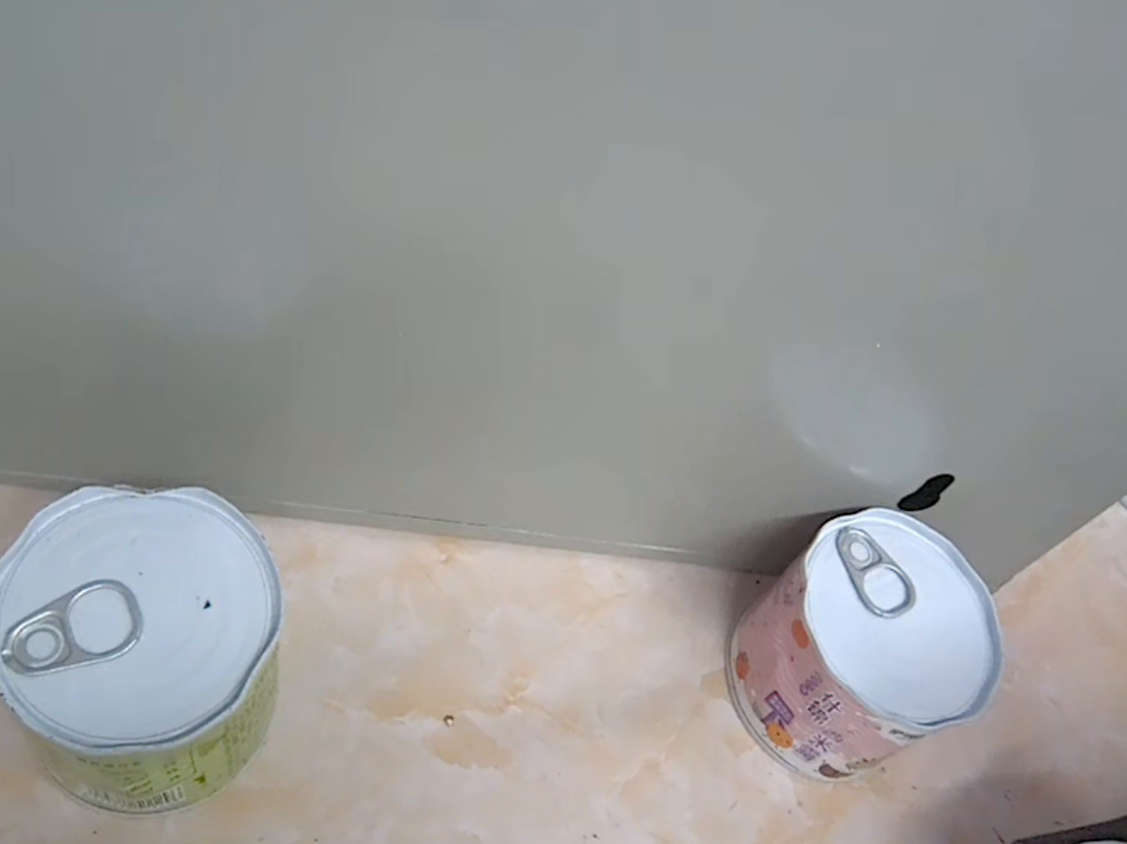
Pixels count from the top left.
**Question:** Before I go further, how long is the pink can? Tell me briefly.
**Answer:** Roughly 3.7 inches.

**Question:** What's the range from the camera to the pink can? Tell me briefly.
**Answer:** 12.1 inches, roughly.

